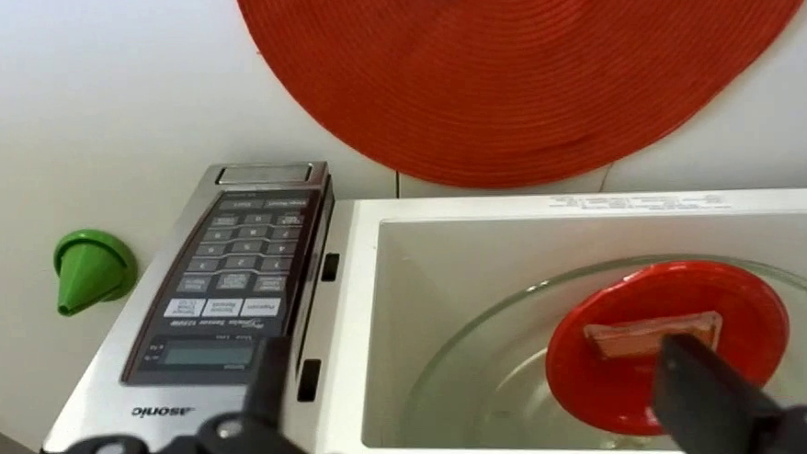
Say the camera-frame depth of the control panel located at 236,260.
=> ~38cm
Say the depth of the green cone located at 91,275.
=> ~55cm
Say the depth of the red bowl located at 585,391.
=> ~47cm
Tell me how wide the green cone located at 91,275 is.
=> ~6cm
